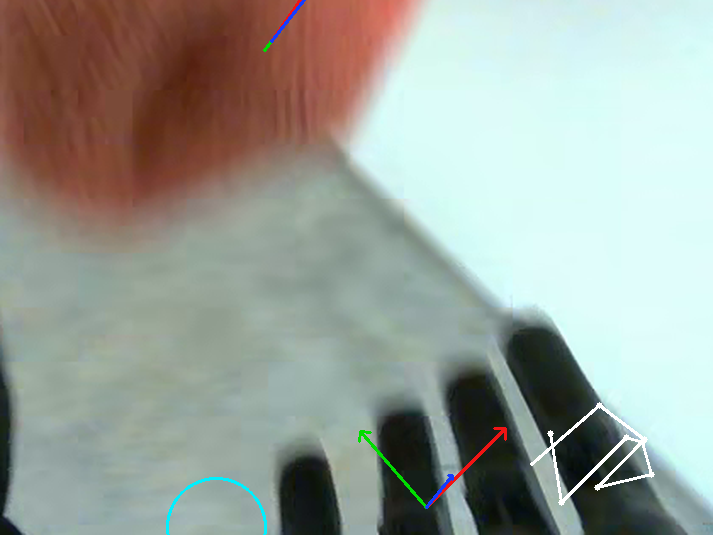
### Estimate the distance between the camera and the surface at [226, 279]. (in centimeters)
About 49.1 centimetres from the camera.

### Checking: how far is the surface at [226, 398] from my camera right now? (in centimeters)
Somewhere near 47.9 centimetres.

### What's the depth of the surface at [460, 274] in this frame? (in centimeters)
The depth is 52.0 centimetres.

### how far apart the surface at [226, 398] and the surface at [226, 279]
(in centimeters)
Just about 8.6 centimetres.

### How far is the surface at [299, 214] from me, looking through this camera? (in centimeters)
That's 51.0 centimetres.

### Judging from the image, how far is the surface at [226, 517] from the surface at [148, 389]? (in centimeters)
The distance is about 10.4 centimetres.

